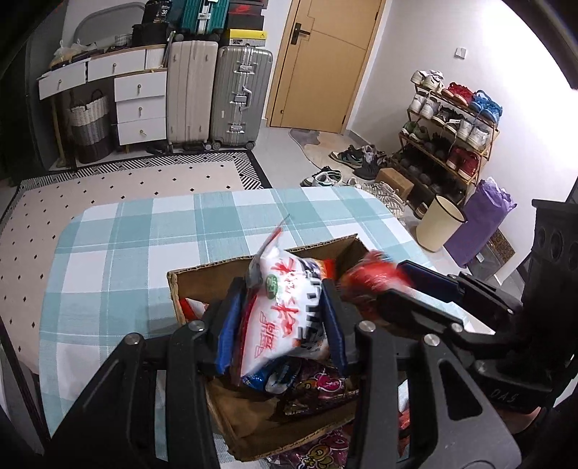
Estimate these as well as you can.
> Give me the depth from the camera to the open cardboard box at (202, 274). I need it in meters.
Roughly 0.183 meters.
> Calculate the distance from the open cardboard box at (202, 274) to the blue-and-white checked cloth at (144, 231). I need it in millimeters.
Roughly 207 millimeters.
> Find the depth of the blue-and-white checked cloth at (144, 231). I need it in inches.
Roughly 12.4 inches.
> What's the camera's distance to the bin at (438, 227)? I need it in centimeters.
Roughly 109.3 centimeters.
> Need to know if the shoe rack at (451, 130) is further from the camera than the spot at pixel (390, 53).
No.
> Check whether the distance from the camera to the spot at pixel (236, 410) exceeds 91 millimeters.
Yes.
